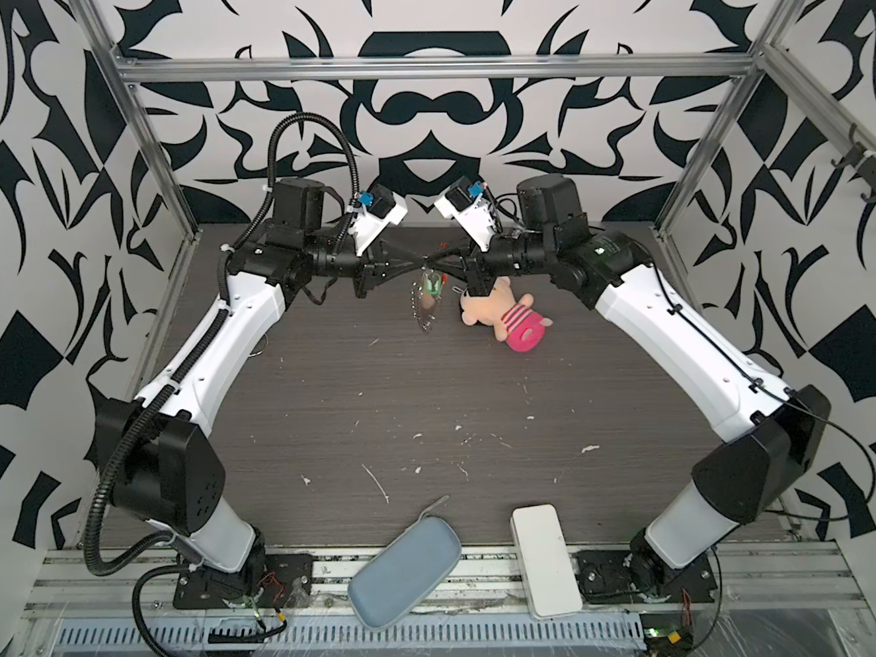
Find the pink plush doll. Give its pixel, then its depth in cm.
(515, 323), 98.7 cm
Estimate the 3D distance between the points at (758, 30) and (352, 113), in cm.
78.5
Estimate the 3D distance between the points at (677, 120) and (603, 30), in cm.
27.9
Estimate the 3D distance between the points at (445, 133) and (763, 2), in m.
0.613
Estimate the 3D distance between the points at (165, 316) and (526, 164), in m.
0.895
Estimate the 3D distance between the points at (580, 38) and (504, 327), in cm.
56.6
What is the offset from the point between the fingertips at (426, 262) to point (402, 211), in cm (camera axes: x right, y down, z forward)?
-3.4, -6.4, -7.9
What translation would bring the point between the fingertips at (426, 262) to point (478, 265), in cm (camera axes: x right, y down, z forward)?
6.3, 0.6, -8.8
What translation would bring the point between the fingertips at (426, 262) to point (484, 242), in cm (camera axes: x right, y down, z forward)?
7.2, -2.4, -8.0
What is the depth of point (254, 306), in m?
0.537
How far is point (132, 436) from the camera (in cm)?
40.8
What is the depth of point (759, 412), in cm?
44.2
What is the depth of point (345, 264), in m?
0.672
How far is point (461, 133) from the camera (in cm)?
109.8
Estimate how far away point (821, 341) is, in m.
0.819
